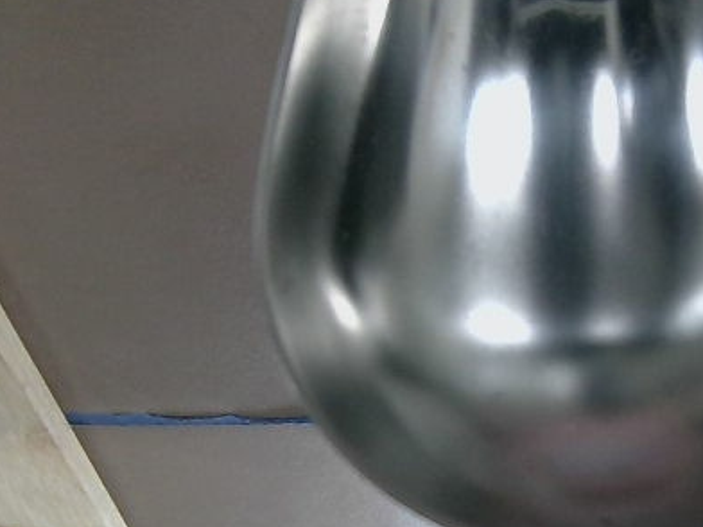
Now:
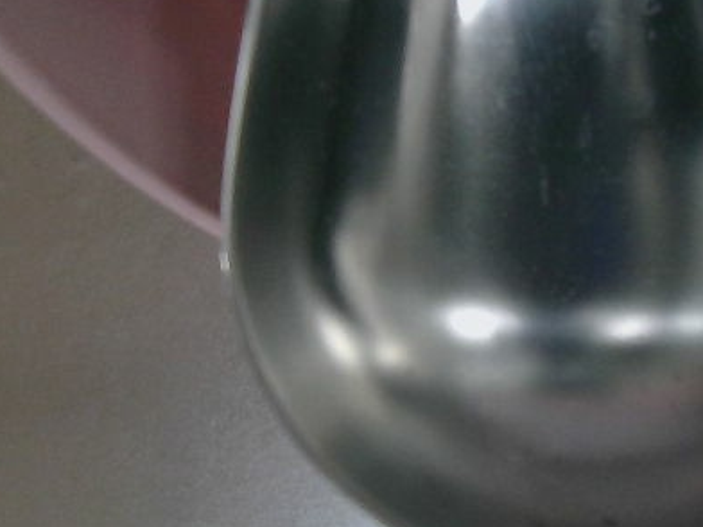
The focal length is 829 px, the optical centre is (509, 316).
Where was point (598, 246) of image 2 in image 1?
moved
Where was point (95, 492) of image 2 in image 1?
[181, 265]
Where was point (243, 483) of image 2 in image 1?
hidden
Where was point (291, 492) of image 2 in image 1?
hidden
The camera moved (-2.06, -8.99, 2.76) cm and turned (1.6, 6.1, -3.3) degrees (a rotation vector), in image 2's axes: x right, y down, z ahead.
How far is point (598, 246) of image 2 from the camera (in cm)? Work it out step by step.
Match in image 1: it moved, so can't triangulate
Depth ≈ 9.5 cm
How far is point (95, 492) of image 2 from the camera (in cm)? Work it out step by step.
Match in image 1: (181, 265)
Lens distortion: small
Corrected for the turn = (181, 265) rotated by (-1.6, -6.1, 3.3) degrees = (78, 264)
Shift in y = 264 - 492 = -228 px
Pixels from centre = 264 - 316 = -52 px
Depth = (focal length · move down - pixels from centre · move ahead) / shift = (829 · (-8.99) - (-52) · 2.76) / (-228) = (-7452.71 - (-143.52)) / (-228) = -7309.19 / (-228) = 32.1 cm
